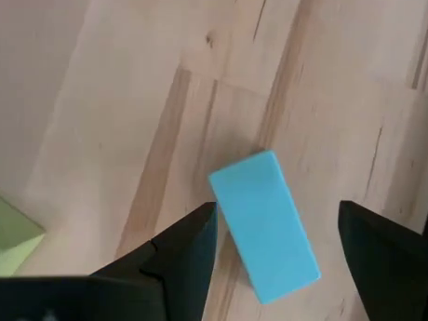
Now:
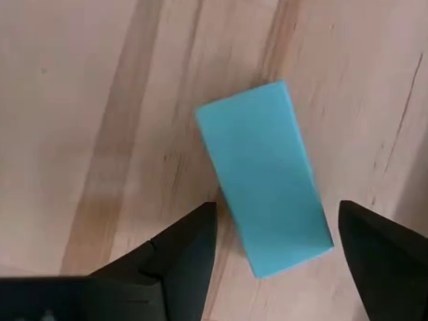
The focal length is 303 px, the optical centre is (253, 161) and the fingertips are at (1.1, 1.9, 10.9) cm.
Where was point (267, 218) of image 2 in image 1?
[266, 254]
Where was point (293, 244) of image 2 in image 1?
[287, 274]
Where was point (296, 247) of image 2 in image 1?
[289, 276]
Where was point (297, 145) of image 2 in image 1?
[286, 198]
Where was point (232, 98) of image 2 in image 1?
[235, 165]
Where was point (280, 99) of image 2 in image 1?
[272, 165]
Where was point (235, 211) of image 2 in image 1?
[240, 248]
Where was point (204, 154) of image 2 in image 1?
[216, 206]
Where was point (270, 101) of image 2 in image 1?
[264, 167]
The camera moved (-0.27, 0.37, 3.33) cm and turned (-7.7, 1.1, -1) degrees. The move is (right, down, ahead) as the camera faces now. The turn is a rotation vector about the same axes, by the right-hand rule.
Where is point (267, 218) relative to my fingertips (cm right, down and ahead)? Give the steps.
In image 1: (266, 254)
Lens distortion: small
Corrected for the turn = (266, 254) rotated by (7.7, -1.1, 1) degrees = (259, 211)
Parallax in x = 259 - 267 = -8 px, too small to triangulate
Depth by eye: about 9.7 cm
Right of the camera = (x - centre x) * depth / focal length = (267 - 253) * 9.7 / 303 = 0.4 cm
Down from the camera = (y - centre y) * depth / focal length = (218 - 161) * 9.7 / 303 = 1.8 cm
Offset = (right, down, depth) - fingertips = (0.4, 1.8, 9.7) - (1.1, 1.9, 10.9) = (-0.7, -0.1, -1.2) cm
Would the fingertips close on that exact spot? yes
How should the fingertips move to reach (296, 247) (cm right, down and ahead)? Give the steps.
In image 1: (289, 276)
Lens distortion: small
Corrected for the turn = (289, 276) rotated by (7.7, -1.1, 1) degrees = (280, 232)
Parallax in x = 280 - 296 = -16 px
Pixels from centre = 280 - 253 = 27 px
Depth = (focal length * move right - pixels from centre * move ahead) / parallax = (303 * (-0.27) - 27 * 3.33) / (-16) = (-81.81 - 89.91) / (-16) = -171.72 / (-16) = 10.7 cm
Right of the camera = (x - centre x) * depth / focal length = (296 - 253) * 10.7 / 303 = 1.5 cm
Down from the camera = (y - centre y) * depth / focal length = (247 - 161) * 10.7 / 303 = 3.0 cm
Offset = (right, down, depth) - fingertips = (1.5, 3.0, 10.7) - (1.1, 1.9, 10.9) = (0.4, 1.1, -0.2) cm
Would the fingertips close on that exact spot? maybe
